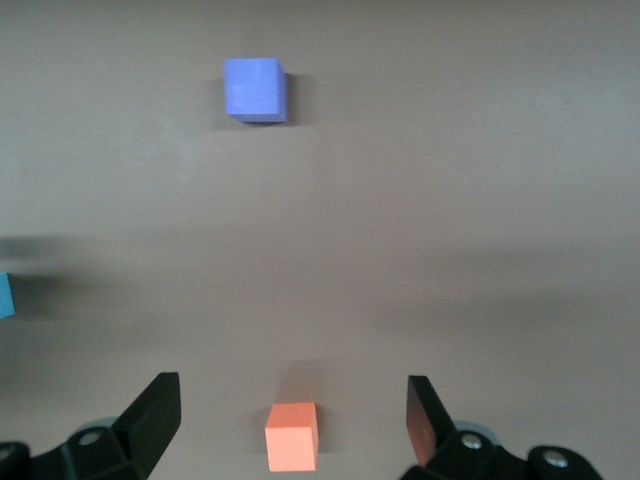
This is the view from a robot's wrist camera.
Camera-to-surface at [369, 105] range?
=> roughly 48.1 centimetres
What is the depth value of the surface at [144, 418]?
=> roughly 11.9 centimetres
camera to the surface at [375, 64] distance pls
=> roughly 47.3 centimetres
